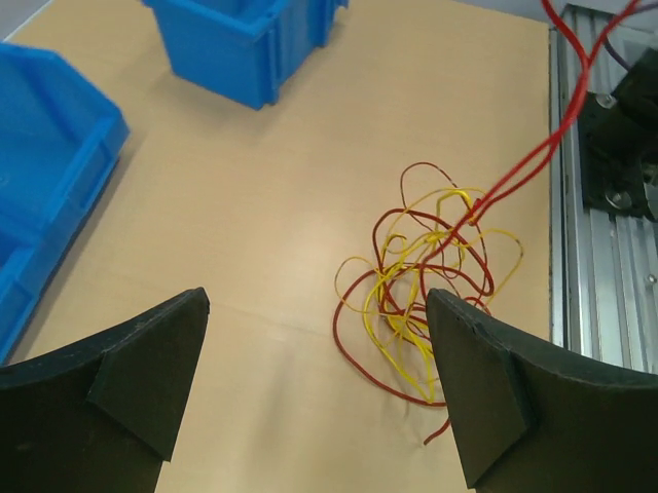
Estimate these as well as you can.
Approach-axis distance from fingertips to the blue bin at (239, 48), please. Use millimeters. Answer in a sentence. The fingertips would draw level with the blue bin at (239, 48) after a forward move of 349 millimeters.
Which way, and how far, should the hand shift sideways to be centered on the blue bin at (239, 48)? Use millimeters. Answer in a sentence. The lateral move that lines the hand up with the blue bin at (239, 48) is 91 millimeters to the left.
